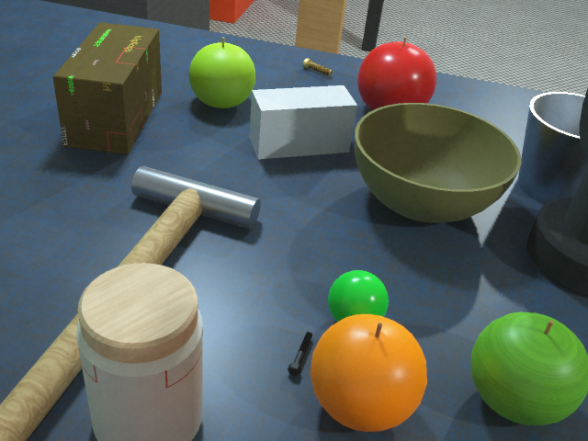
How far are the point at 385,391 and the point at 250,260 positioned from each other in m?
0.187

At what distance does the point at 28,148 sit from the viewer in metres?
0.617

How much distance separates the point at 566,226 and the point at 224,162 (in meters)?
0.308

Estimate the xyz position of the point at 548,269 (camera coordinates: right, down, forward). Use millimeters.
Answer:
(204, 40, 532)

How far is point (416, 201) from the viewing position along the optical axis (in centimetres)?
52.9

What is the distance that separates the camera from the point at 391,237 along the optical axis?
0.561 meters

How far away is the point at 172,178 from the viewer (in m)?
0.555

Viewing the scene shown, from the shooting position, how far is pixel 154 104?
0.700 meters

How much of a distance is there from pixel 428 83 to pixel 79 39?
1.450 feet

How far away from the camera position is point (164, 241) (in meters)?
0.497

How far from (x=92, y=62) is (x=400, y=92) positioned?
30.7 cm

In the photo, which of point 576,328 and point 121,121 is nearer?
point 576,328

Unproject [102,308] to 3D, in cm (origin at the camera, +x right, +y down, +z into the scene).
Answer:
(-9.8, 4.5, 32.8)

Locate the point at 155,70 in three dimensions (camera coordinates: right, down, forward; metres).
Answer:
(-0.147, -0.159, 0.685)

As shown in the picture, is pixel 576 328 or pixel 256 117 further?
pixel 256 117

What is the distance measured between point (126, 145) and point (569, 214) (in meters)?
0.397

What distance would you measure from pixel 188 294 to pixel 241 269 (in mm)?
172

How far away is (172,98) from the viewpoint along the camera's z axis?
2.351 feet

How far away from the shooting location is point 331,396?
379 mm

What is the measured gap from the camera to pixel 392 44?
692 millimetres
